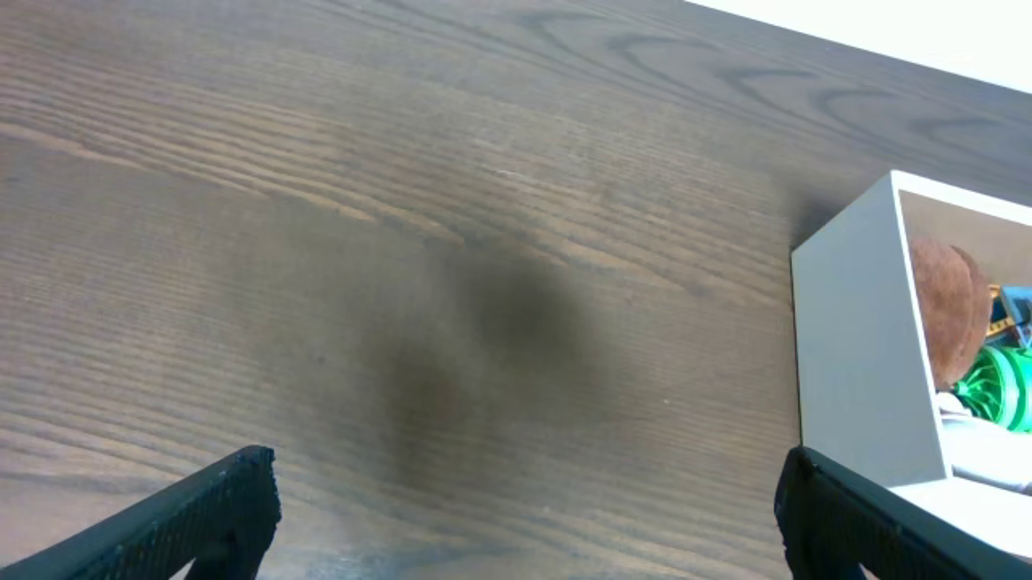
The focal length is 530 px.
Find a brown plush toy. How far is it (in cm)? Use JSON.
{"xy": [955, 300], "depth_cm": 29.9}
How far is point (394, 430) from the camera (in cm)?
29.8
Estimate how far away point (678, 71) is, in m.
0.484
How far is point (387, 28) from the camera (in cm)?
44.7
